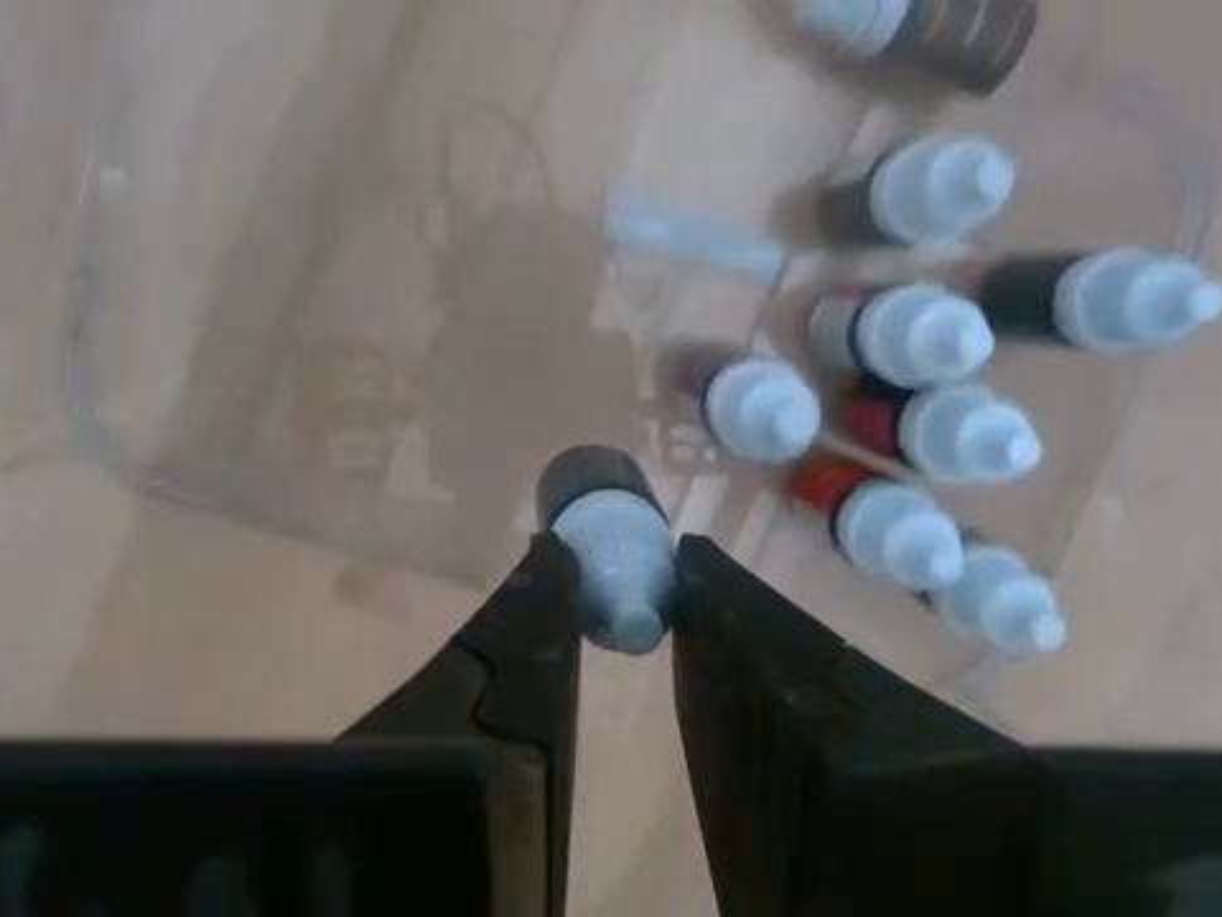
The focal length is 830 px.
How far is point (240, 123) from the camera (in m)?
0.16
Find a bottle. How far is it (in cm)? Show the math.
Pixel: (1116, 301)
Opposite edges: (1103, 253), (1103, 350)
Apparent span = 350 − 253 = 97 px
True span ≈ 1.7 cm
Depth = focal length × true span / apparent span = 830 × 1.7 / 97 = 14.5 cm
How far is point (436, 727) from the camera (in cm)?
6.2
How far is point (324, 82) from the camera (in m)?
0.16
